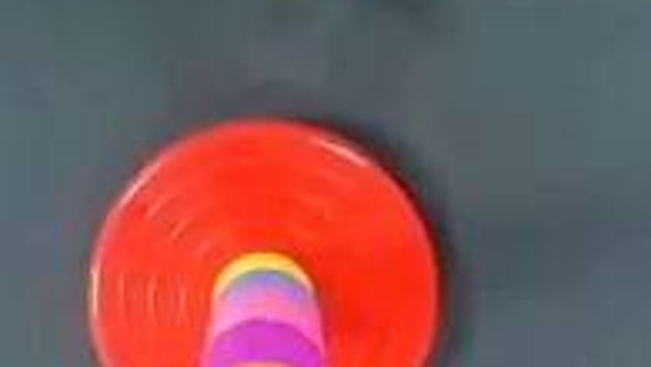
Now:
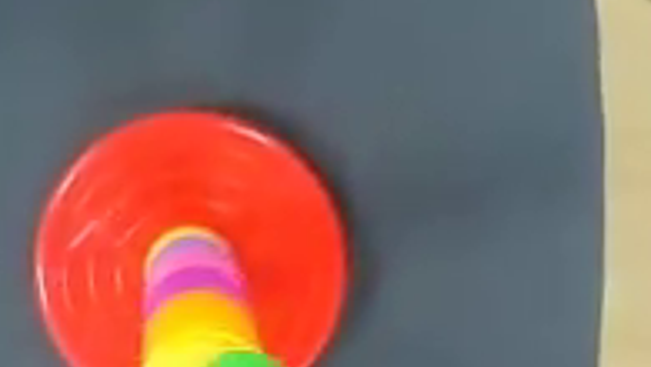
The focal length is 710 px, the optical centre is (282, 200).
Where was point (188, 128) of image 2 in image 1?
[274, 140]
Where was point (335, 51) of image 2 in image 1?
[441, 67]
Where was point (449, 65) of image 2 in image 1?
[562, 91]
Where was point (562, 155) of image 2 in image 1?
out of view
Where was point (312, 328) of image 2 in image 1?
out of view
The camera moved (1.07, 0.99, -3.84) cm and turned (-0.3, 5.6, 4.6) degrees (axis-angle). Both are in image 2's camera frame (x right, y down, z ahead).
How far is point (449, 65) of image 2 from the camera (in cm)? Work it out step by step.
In image 1: (562, 91)
Lens distortion: too large to triangulate
Estimated depth ≈ 41.1 cm
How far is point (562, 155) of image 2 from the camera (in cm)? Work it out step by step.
In image 1: out of view, so can't triangulate
Estimated depth ≈ 42.0 cm
